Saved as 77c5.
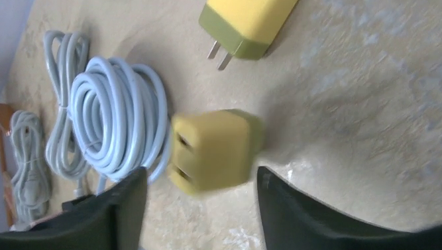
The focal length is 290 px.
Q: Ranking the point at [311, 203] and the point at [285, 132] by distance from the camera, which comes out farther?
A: point at [285, 132]
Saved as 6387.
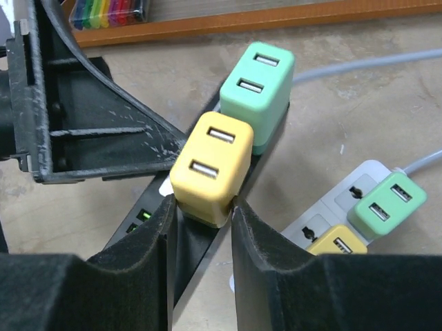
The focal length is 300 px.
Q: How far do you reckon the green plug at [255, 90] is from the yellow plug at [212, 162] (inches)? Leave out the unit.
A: 1.3
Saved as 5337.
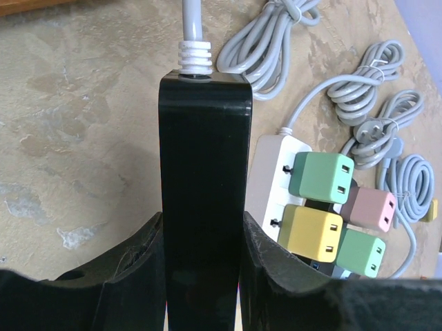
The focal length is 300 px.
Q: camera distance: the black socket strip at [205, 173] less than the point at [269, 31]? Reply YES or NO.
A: YES
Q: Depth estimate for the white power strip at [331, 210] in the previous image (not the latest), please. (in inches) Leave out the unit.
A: 9.5
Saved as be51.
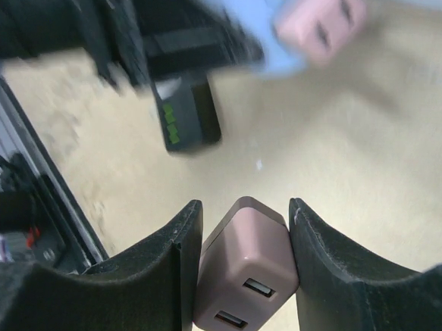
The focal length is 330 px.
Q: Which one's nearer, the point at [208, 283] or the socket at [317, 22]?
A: point at [208, 283]
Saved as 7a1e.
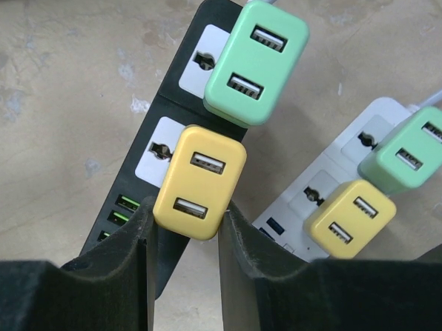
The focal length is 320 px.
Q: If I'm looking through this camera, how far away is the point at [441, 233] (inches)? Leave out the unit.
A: 9.1
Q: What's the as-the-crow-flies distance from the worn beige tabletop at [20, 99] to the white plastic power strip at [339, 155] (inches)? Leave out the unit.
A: 11.4
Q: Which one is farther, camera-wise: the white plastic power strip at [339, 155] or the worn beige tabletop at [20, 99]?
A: worn beige tabletop
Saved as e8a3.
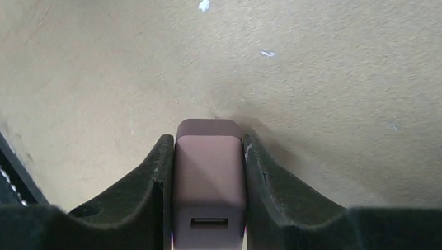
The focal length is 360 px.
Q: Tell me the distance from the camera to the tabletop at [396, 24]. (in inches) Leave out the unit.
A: 4.7
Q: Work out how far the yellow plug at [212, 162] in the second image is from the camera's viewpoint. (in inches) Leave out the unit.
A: 4.7
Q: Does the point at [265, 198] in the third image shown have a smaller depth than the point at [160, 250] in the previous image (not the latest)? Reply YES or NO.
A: NO
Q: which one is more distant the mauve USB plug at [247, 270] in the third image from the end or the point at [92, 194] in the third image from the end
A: point at [92, 194] in the third image from the end
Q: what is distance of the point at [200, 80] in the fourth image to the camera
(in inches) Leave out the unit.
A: 13.1
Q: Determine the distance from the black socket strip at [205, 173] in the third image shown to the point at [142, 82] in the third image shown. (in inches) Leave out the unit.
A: 5.3
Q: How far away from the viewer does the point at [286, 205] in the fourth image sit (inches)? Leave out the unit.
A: 11.4
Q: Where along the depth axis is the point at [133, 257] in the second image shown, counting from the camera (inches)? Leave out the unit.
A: 2.9
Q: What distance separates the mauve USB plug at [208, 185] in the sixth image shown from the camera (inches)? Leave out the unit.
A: 4.9
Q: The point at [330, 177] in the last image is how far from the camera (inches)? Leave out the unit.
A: 6.0
